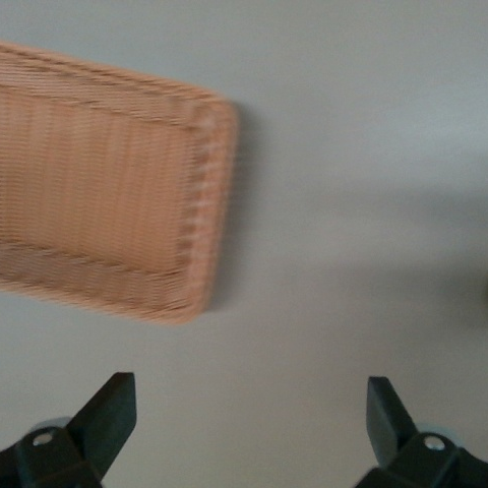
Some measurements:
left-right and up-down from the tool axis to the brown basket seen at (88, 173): left: 20 cm and up: 12 cm
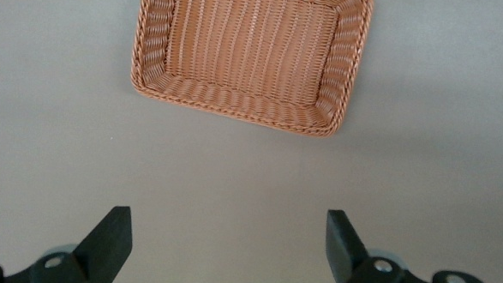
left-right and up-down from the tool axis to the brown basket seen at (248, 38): right: 1 cm and up: 14 cm
